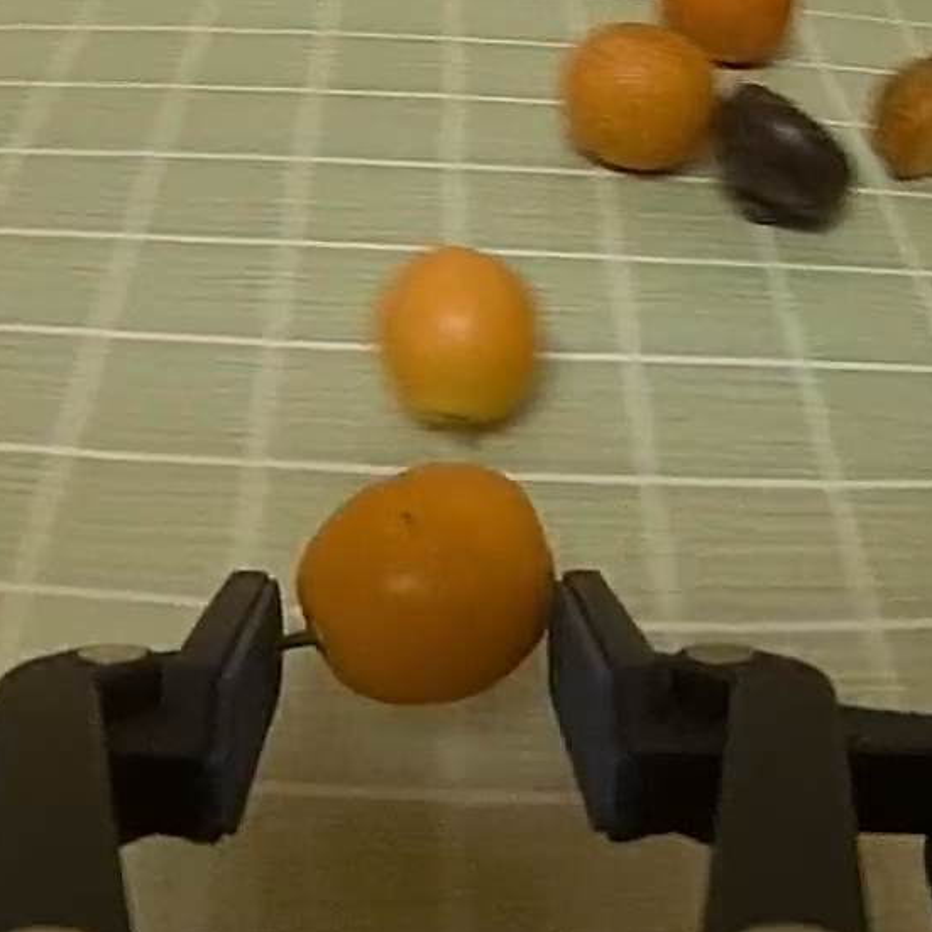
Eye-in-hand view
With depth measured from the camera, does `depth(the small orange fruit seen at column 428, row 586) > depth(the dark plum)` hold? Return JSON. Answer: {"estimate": "no"}
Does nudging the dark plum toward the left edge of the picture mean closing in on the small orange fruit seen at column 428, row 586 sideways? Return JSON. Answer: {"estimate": "yes"}
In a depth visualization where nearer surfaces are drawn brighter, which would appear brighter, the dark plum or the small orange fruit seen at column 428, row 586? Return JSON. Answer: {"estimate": "the small orange fruit"}
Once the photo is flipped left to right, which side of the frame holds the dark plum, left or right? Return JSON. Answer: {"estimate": "left"}
